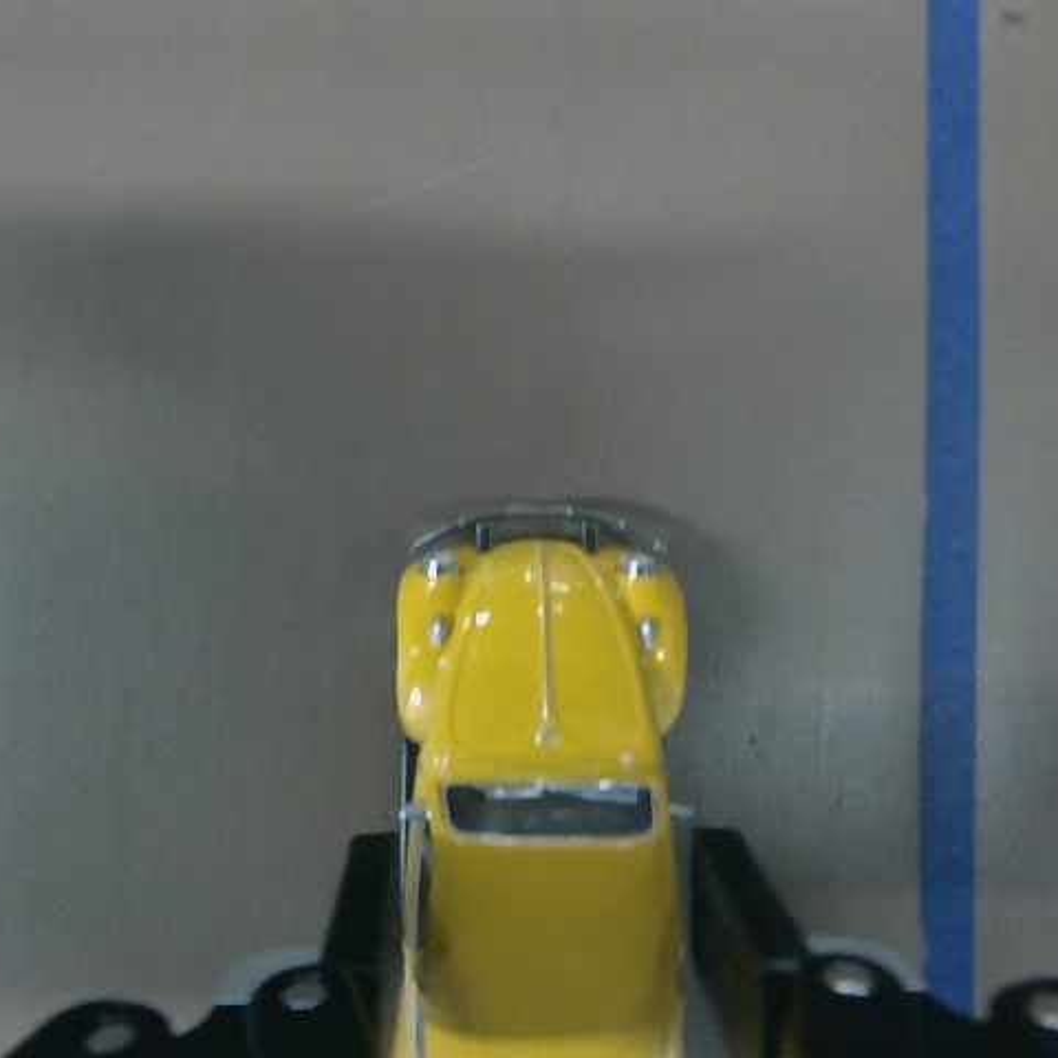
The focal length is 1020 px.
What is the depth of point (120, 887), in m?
0.183
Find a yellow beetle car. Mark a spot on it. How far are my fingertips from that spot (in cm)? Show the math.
Where the fingertips would meet: pixel (543, 899), depth ≈ 16.0 cm
Yellow beetle car: pixel (538, 616), depth ≈ 15.8 cm
Forward = object depth − fingertip depth = 15.8 − 16.0 = -0.2 cm
Right of the fingertips ≈ -0.1 cm
Down from the fingertips ≈ -4.5 cm
Total distance = √(forward² + right² + down²) = √((-0.2)² + (-0.1)² + (-4.5)²) = 4.5 cm
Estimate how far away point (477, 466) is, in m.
0.187
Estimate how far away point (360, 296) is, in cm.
18.8
